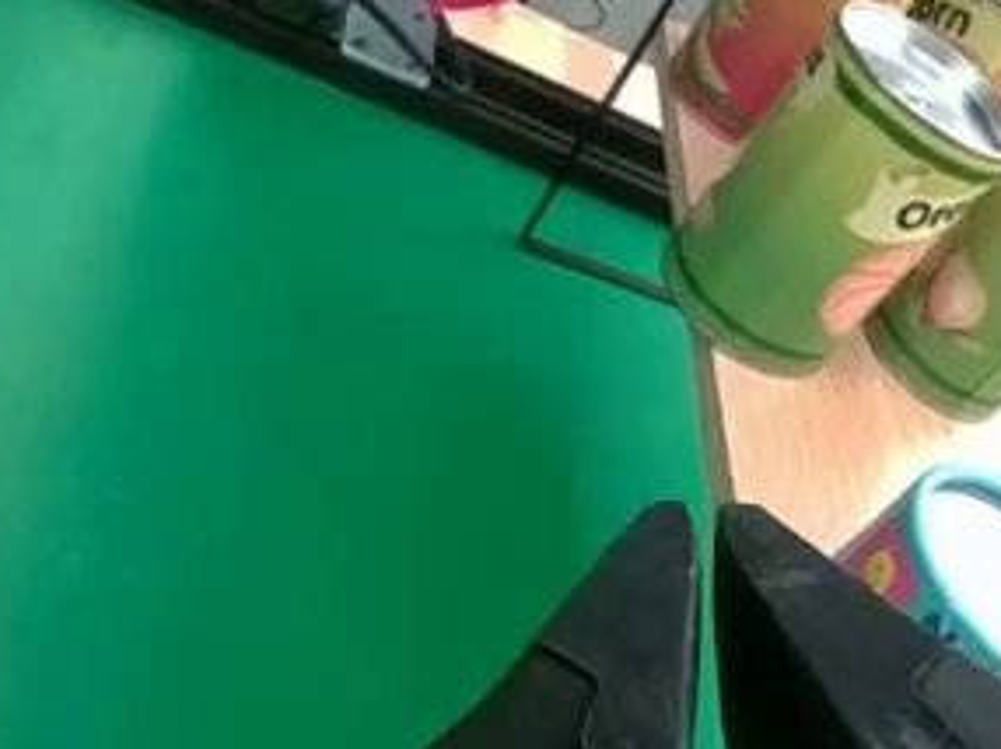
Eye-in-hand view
- To drag a selection box from the center of the green-and-yellow can at (887, 145) to the center of the blue-rimmed can at (971, 558) in top-origin pixel coordinates, would the y displacement be positive or negative?
(a) positive (b) negative
- (a) positive
- Measuring sideways from the blue-rimmed can at (971, 558), which edge of the frame, right or left, could a ruler reach only in the longest distance?
(a) right (b) left
- (b) left
